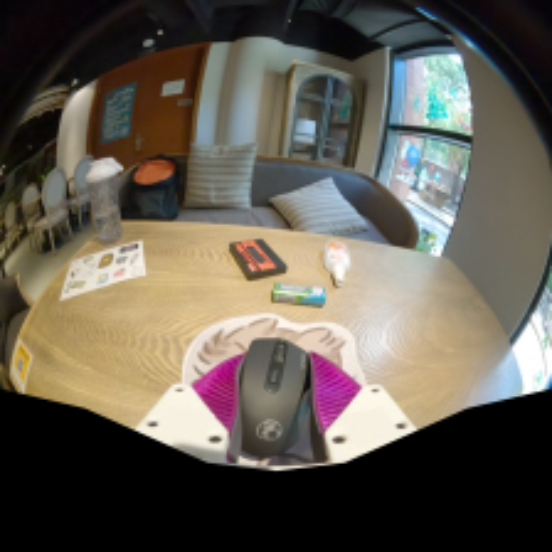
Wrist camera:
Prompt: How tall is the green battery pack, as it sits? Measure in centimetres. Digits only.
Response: 2.1

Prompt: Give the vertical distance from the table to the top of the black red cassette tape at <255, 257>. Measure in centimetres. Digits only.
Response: 1.6

